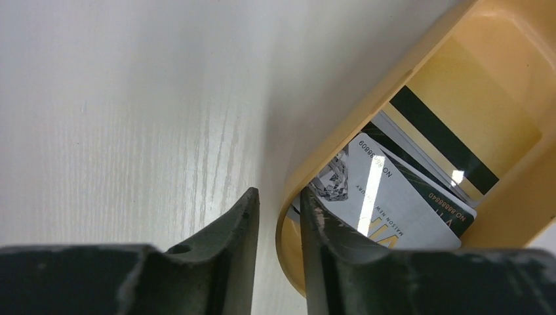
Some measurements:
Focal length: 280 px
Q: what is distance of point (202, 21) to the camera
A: ~6.1 in
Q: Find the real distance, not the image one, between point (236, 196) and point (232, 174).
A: ~0.5 in
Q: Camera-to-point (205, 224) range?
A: ~6.8 in
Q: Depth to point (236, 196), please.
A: ~6.7 in
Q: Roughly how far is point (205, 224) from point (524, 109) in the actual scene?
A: ~7.7 in
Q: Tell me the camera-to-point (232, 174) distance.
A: ~6.6 in
